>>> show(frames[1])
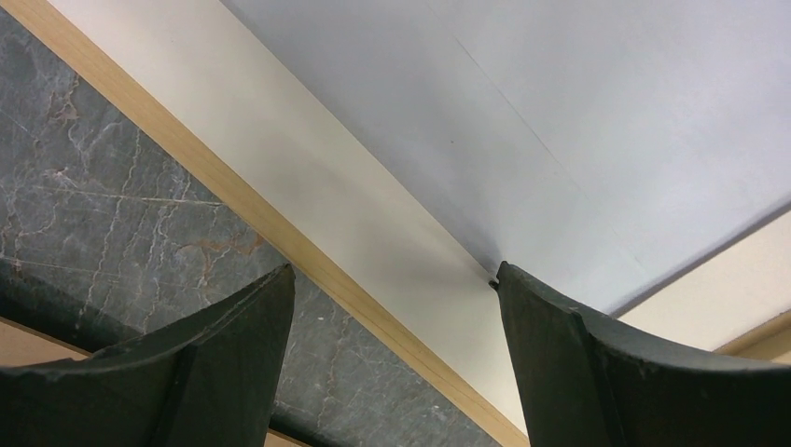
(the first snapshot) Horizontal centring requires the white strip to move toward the right.
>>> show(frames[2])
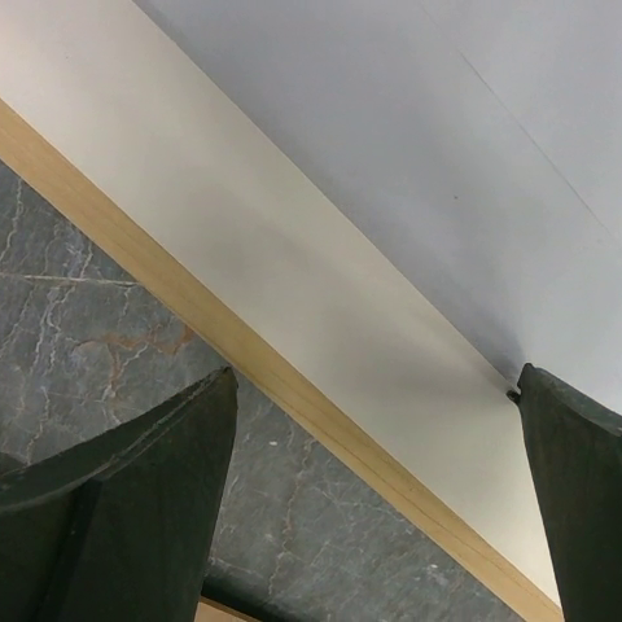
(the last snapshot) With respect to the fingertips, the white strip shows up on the left side of the frame.
